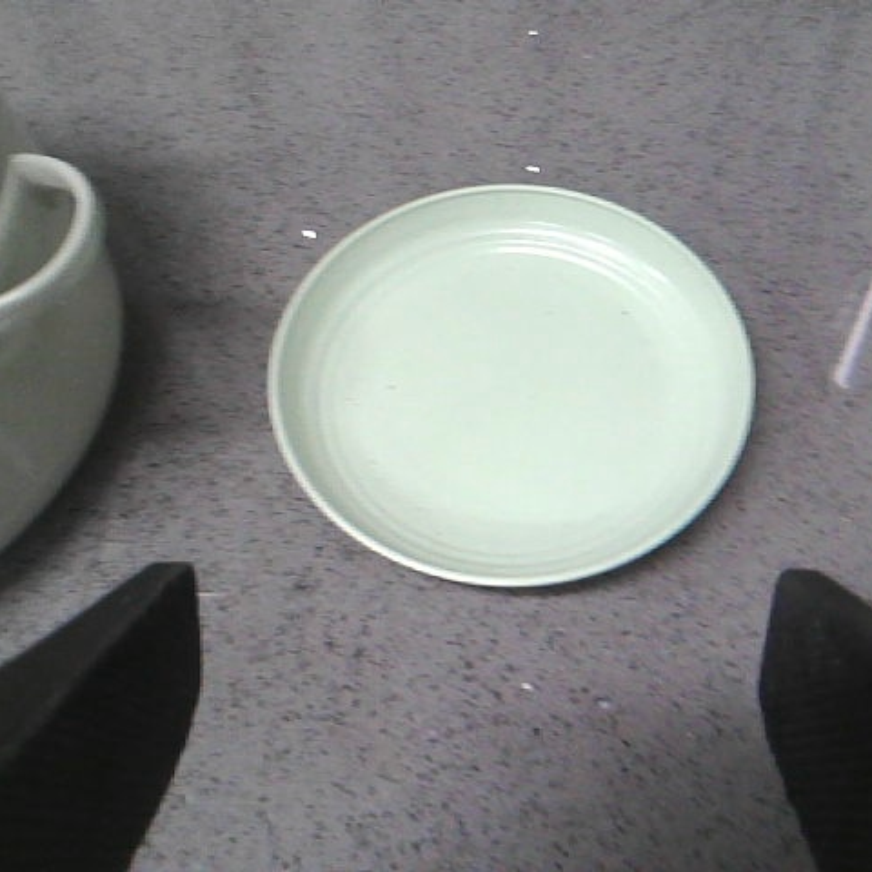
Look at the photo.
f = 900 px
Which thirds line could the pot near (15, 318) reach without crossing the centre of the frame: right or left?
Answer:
Left.
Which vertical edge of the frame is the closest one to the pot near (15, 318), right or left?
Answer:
Left.
